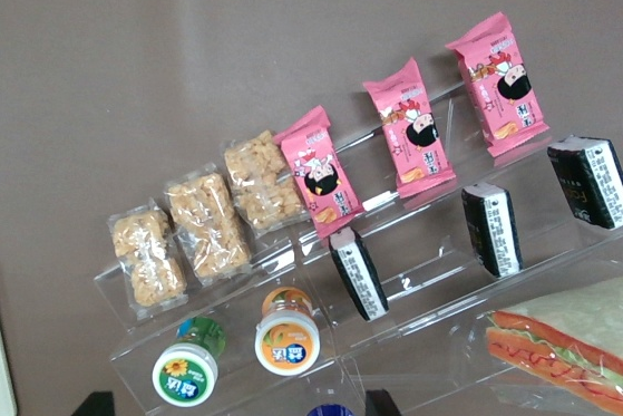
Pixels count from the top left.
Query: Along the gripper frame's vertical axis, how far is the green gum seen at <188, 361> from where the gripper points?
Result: Down 7.3 cm.
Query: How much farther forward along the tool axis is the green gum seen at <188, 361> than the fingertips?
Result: 20.7 cm.
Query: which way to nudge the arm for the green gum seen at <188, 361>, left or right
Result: Left.
